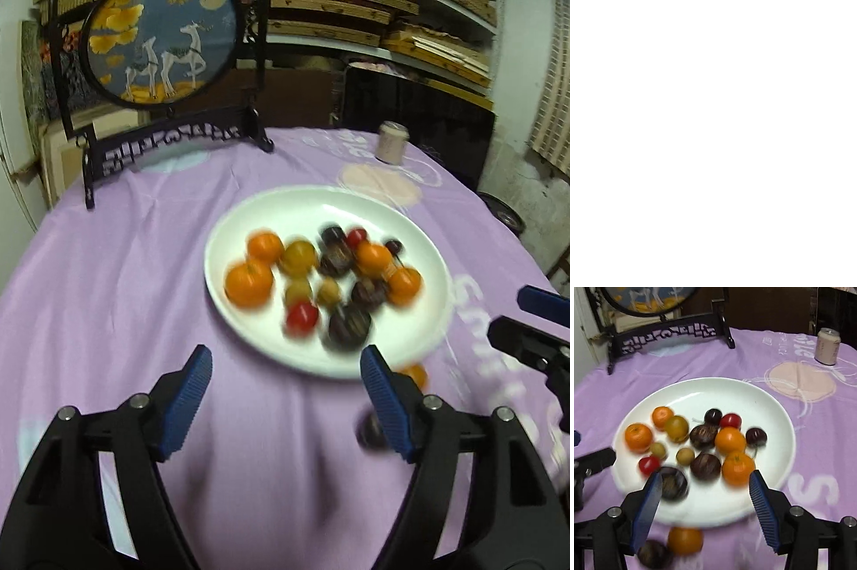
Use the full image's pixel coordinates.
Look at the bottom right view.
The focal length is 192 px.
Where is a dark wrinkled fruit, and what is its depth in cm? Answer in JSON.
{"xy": [705, 466], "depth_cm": 22.3}
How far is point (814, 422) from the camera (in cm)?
28.4
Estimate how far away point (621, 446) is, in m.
0.261
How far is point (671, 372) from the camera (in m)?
0.450
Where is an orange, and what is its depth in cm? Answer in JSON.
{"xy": [738, 467], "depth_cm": 20.5}
